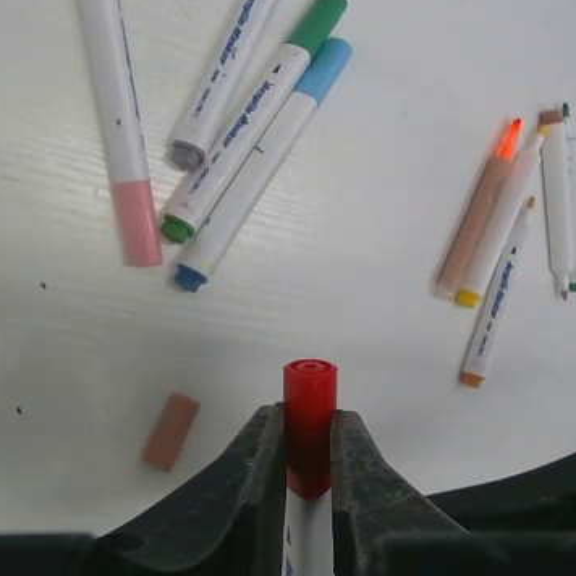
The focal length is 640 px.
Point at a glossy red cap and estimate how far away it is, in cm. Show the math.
Location: (309, 381)
Endpoints: (310, 360), (310, 499)
Span in the image = 499 - 360 = 139 px
Real span ≈ 3.2 cm
Distance from the camera = focal length * real span / span in the image = 640 * 3.2 / 139 = 14.7 cm
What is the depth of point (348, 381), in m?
0.31
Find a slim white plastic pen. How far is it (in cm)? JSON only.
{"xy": [198, 262], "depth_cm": 24.1}
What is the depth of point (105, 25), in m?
0.21
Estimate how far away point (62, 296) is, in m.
0.22
